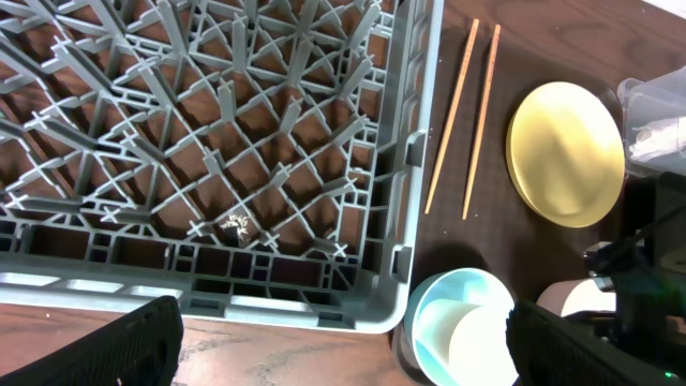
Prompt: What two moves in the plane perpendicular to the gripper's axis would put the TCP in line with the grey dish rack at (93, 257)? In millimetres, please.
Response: left: 210 millimetres / down: 103 millimetres

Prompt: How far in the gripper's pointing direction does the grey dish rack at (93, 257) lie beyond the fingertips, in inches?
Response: around 6.4 inches

